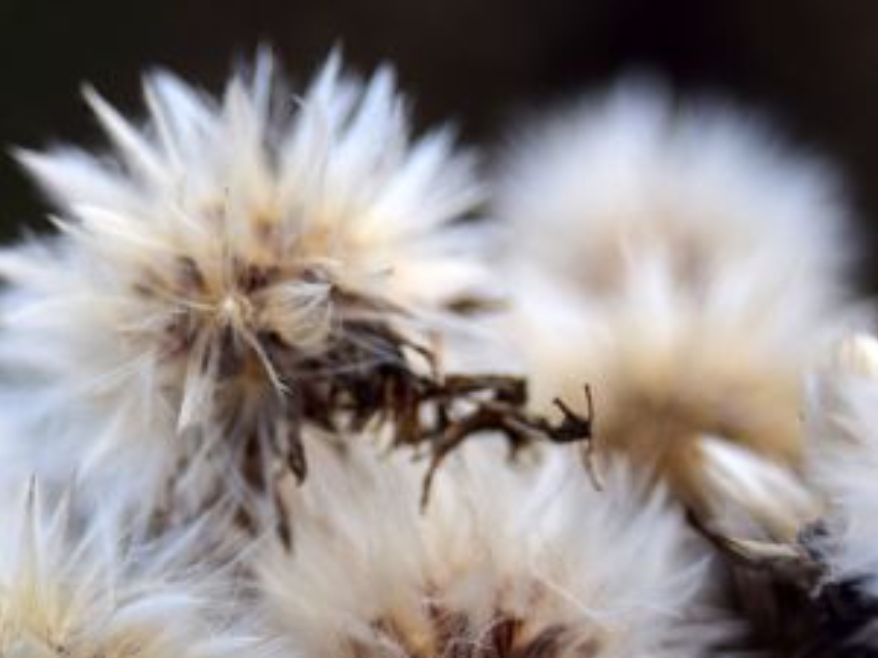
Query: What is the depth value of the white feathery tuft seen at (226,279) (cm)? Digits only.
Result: 16.8
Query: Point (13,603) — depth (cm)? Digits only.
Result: 15.6
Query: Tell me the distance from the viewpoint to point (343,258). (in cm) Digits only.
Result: 17.1
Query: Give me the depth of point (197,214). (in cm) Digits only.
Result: 17.0
